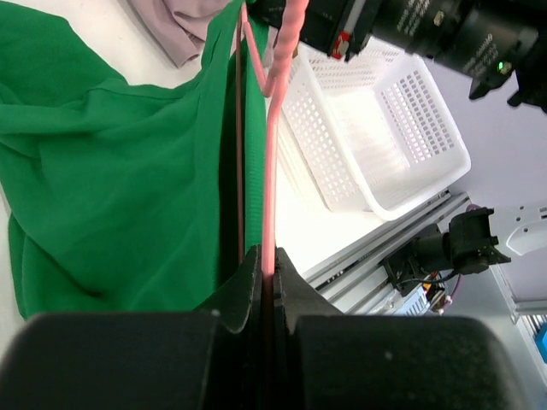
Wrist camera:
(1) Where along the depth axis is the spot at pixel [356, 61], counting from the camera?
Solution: 55.2cm
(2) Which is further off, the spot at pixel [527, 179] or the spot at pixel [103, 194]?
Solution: the spot at pixel [527, 179]
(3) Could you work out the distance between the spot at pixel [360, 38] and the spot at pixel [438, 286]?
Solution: 51.8cm
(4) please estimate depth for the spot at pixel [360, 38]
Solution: 24.2cm
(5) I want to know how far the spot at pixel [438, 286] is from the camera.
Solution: 61.3cm
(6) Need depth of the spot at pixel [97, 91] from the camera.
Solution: 30.1cm
